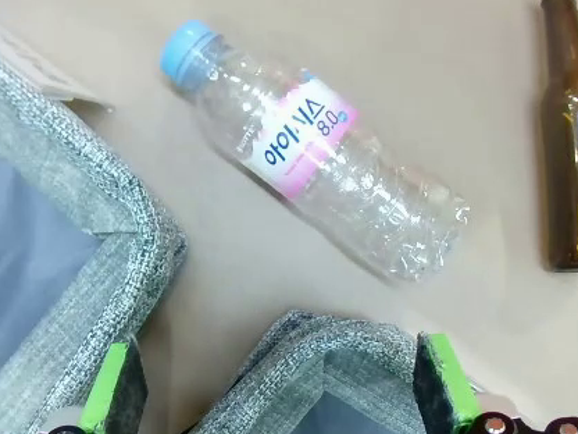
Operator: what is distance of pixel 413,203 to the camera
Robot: Looks like 11 inches.
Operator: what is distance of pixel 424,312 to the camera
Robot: Looks like 11 inches.
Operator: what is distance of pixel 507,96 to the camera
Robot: Looks like 12 inches.
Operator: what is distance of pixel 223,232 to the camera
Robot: Looks like 10 inches.
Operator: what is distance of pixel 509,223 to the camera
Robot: Looks like 11 inches.
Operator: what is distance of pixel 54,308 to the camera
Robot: Looks like 9 inches.
